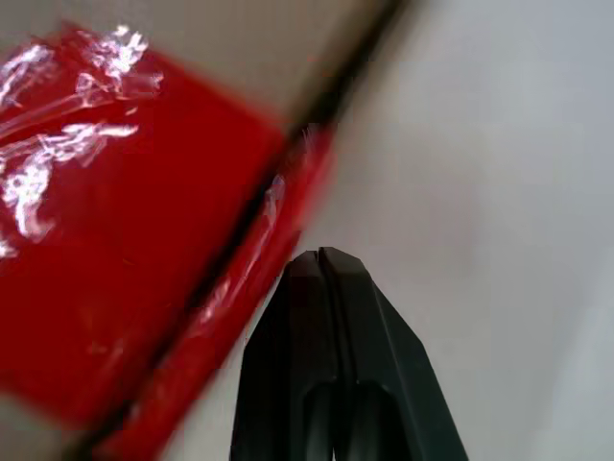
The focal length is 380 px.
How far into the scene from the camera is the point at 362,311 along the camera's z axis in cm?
6.8

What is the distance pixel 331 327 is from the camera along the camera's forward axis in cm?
6.5

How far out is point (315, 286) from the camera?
7.1 centimetres

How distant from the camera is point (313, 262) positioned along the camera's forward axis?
7.4cm

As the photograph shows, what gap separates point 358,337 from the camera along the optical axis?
6.3 centimetres
